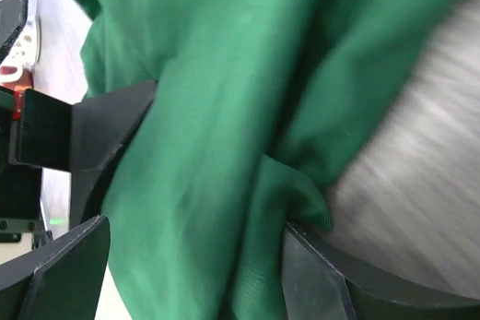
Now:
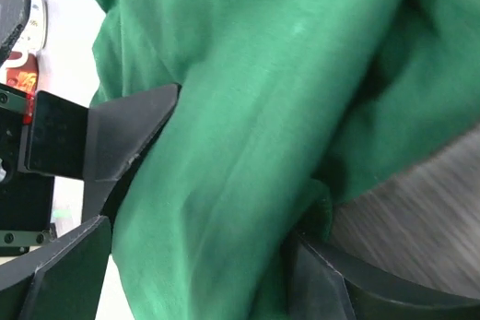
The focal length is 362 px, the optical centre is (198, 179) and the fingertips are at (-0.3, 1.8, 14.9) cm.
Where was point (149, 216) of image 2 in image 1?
[133, 200]
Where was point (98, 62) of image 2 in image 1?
[85, 64]
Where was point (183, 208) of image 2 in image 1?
[164, 193]
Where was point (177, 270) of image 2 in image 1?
[159, 246]
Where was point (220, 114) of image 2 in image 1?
[190, 105]
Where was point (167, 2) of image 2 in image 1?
[141, 5]
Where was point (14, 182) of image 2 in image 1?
[5, 173]
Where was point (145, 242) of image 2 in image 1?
[129, 224]
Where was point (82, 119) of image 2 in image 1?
[67, 114]
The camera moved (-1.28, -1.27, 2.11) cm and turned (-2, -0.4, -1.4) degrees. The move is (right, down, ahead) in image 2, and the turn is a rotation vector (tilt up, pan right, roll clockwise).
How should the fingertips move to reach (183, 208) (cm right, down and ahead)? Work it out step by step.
In image 1: (164, 193)
Lens distortion: small
Corrected for the turn = (164, 193) rotated by (2, 0.4, 1.4) degrees = (166, 180)
Disparity in y = 180 - 208 = -28 px
Pixels from centre = 180 - 179 = 1 px
Depth = (focal length * move down - pixels from centre * move ahead) / disparity = (362 * (-1.27) - 1 * 2.11) / (-28) = (-459.74 - 2.11) / (-28) = -461.85 / (-28) = 16.5 cm
Right of the camera = (x - centre x) * depth / focal length = (183 - 198) * 16.5 / 362 = -0.7 cm
Down from the camera = (y - centre y) * depth / focal length = (208 - 179) * 16.5 / 362 = 1.3 cm
Offset = (right, down, depth) - fingertips = (-0.7, 1.3, 16.5) - (-0.3, 1.8, 14.9) = (-0.4, -0.5, 1.6) cm
Is that point where the fingertips would close? maybe
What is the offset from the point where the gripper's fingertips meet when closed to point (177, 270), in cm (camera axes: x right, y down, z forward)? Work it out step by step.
In image 1: (159, 246)
Lens distortion: small
Corrected for the turn = (159, 246) rotated by (2, 0.4, 1.4) degrees = (160, 232)
Disparity in y = 232 - 270 = -38 px
Pixels from centre = 232 - 179 = 53 px
Depth = (focal length * move down - pixels from centre * move ahead) / disparity = (362 * (-1.27) - 53 * 2.11) / (-38) = (-459.74 - 111.83) / (-38) = -571.57 / (-38) = 15.0 cm
Right of the camera = (x - centre x) * depth / focal length = (177 - 198) * 15.0 / 362 = -0.9 cm
Down from the camera = (y - centre y) * depth / focal length = (270 - 179) * 15.0 / 362 = 3.8 cm
Offset = (right, down, depth) - fingertips = (-0.9, 3.8, 15.0) - (-0.3, 1.8, 14.9) = (-0.6, 2.0, 0.1) cm
Is that point where the fingertips would close? maybe
